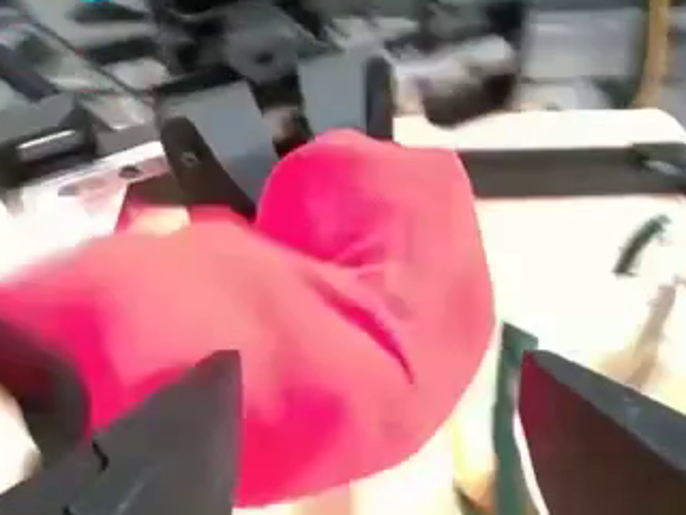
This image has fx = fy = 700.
The approach depth from the fingertips to the red glove at column 337, row 288 is about 3.6cm.
The lateral shift required before the jaws line up with the red glove at column 337, row 288 is 0.9cm to the left.
